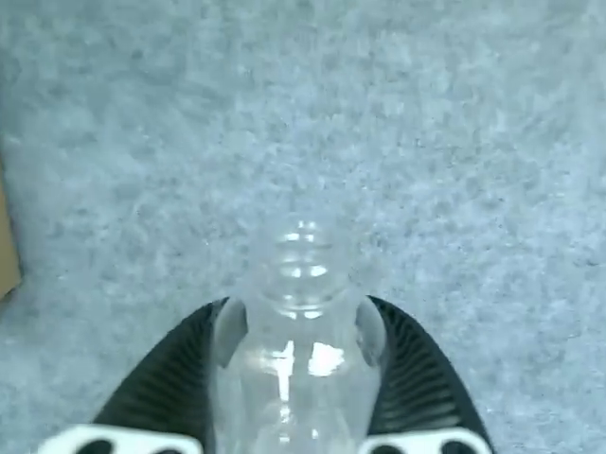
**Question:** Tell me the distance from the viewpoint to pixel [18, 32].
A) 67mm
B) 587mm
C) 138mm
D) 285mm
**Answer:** C)

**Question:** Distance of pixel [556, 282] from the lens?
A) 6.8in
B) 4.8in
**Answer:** A)

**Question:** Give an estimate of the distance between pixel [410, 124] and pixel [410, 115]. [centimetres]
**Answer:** 0.3cm

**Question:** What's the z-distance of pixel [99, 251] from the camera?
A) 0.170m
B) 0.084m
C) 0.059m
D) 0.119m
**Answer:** A)

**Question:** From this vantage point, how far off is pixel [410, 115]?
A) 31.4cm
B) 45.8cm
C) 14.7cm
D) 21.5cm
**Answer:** C)

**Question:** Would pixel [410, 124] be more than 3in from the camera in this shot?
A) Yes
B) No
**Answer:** A)

